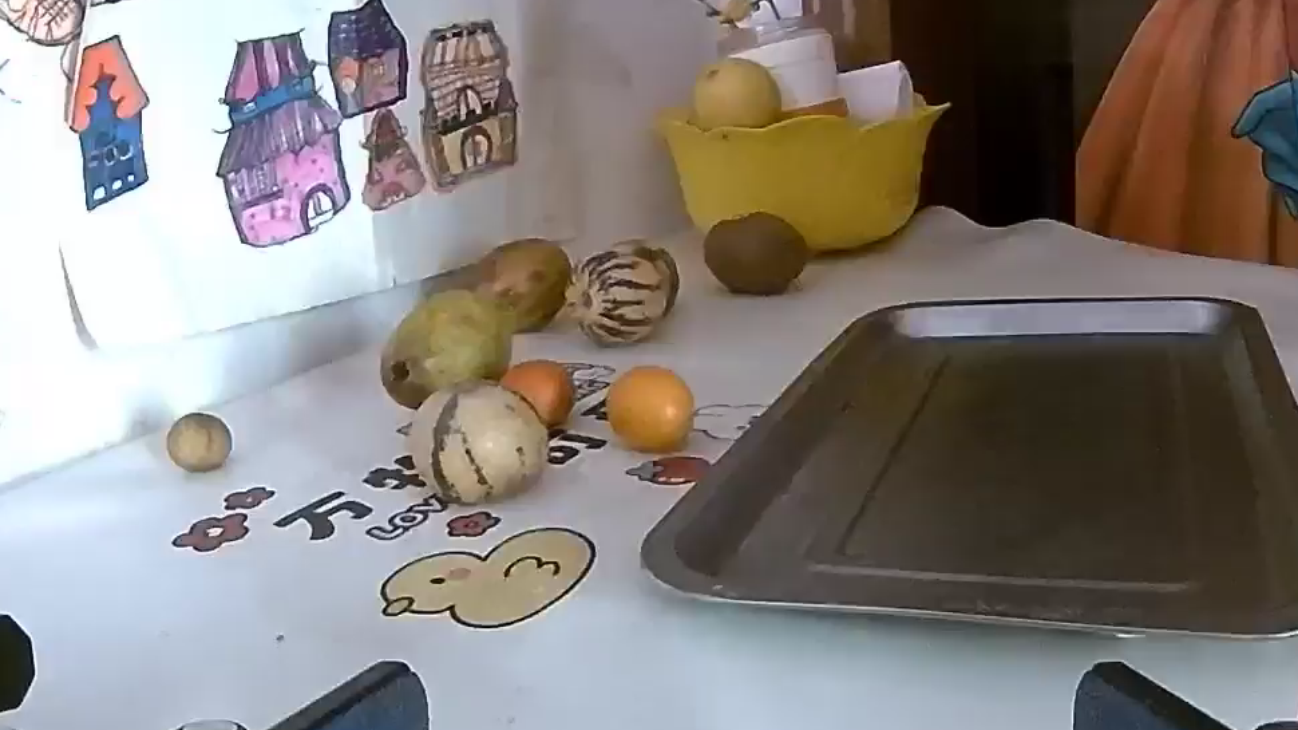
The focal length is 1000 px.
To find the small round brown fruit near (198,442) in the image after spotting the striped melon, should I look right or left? left
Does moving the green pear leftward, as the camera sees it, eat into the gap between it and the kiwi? no
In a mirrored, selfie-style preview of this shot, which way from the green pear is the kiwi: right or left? left
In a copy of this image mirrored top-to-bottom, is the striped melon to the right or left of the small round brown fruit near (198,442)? right
